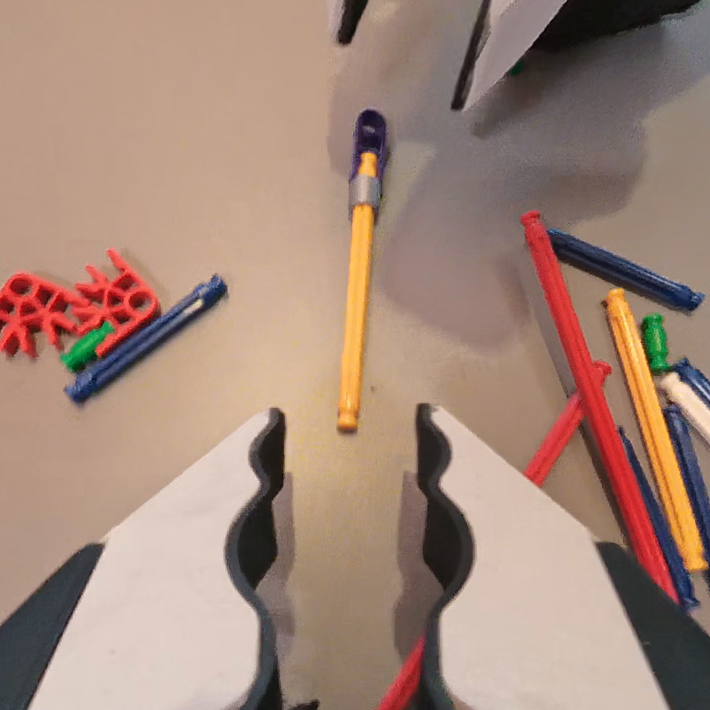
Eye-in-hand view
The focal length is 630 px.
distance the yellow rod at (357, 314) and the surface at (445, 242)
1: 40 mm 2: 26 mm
1
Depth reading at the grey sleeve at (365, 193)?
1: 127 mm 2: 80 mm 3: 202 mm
3
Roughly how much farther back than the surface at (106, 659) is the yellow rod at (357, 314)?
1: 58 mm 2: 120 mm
2
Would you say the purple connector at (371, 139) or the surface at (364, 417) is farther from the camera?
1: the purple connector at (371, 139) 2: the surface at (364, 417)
1
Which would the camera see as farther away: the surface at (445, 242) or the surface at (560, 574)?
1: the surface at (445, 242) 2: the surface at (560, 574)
1
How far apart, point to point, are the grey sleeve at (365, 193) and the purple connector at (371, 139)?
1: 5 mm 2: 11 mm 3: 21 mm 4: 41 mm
3
